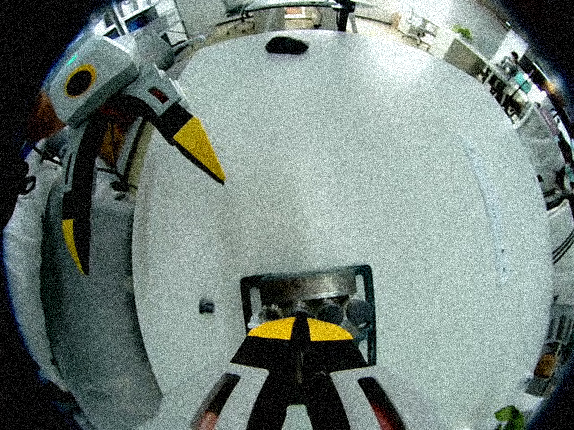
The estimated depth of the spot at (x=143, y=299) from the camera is 0.186 meters.
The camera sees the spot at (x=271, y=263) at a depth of 0.195 meters.
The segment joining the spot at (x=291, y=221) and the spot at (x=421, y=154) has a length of 0.216 meters.
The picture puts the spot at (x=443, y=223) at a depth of 0.201 meters.
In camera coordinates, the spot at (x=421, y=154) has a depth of 0.222 meters.
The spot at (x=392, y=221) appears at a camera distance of 0.202 meters.
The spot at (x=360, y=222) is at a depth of 0.202 meters.
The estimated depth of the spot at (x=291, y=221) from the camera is 0.203 meters.
